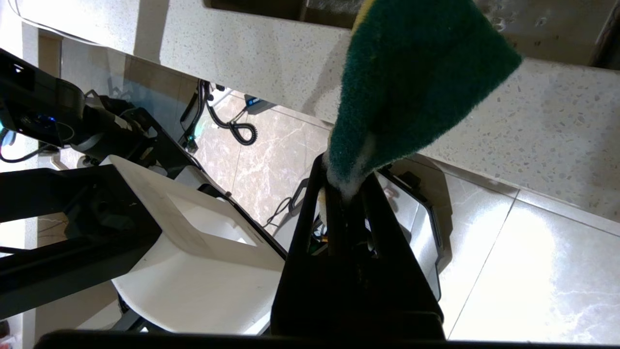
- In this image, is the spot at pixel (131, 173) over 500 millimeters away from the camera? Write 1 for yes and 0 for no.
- 0
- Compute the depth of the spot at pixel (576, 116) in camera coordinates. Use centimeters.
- Roughly 24.1 centimeters
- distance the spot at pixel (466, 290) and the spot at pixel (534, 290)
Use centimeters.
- Roughly 19.4 centimeters
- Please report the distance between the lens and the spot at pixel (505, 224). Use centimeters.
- Roughly 99.9 centimeters
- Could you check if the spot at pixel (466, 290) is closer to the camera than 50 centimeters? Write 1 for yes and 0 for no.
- 0
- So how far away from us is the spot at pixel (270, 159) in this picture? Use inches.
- Roughly 53.1 inches
